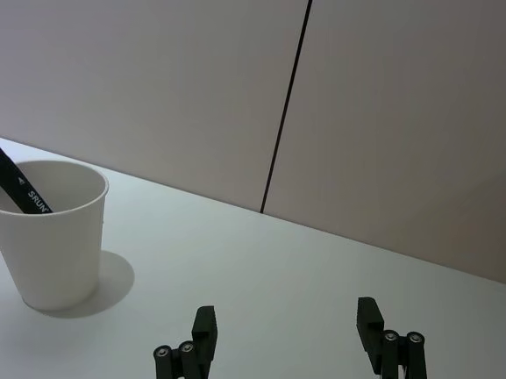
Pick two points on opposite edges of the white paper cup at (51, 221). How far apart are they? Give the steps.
True size ~ 13.1 cm
Edge pixels: (42, 309), (58, 160)
Apparent size = sqrt((58 - 42)**2 + (309 - 160)**2) = 150 px
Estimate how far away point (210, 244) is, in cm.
43.6
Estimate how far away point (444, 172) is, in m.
0.426
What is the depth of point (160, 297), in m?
0.351
